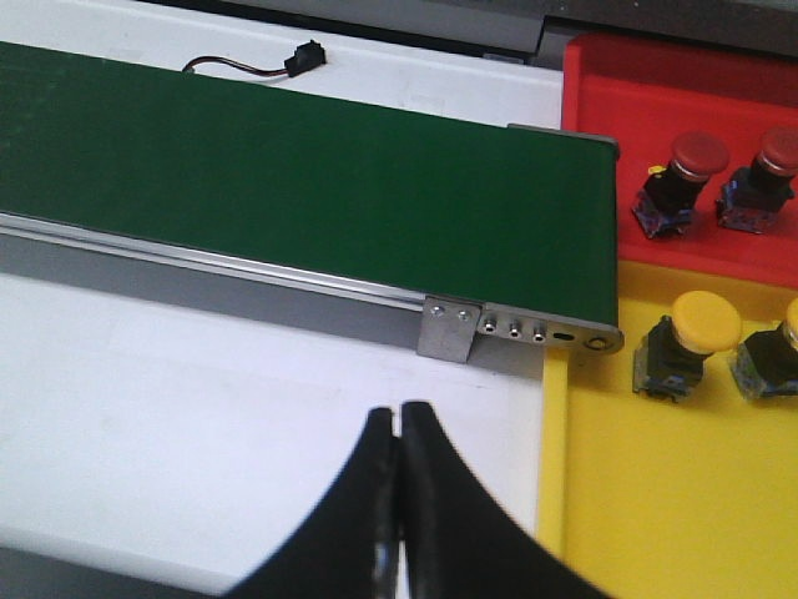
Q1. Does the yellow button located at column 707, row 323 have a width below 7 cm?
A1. Yes.

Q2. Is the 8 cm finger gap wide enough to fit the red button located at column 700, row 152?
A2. Yes.

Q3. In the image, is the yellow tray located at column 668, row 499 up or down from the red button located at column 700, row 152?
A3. Down.

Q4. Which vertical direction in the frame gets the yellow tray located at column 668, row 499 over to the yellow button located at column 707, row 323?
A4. Up.

